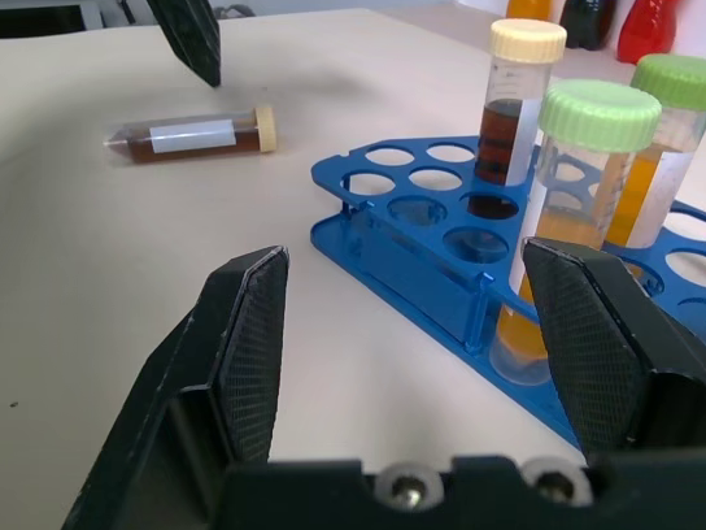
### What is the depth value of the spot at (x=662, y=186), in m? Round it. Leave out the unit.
0.20

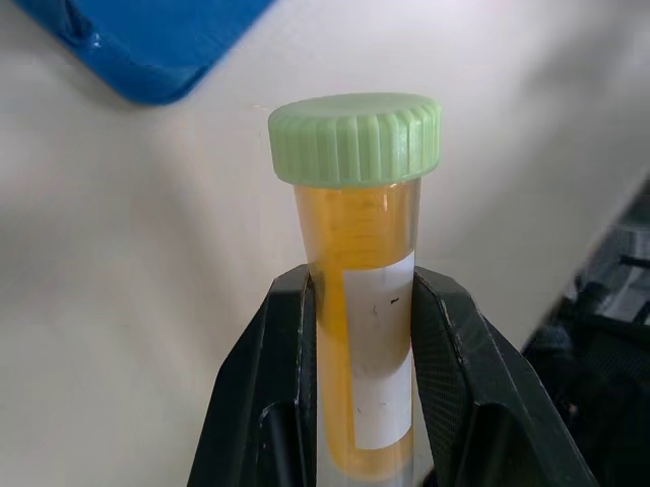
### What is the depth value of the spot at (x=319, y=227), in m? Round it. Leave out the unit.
0.08

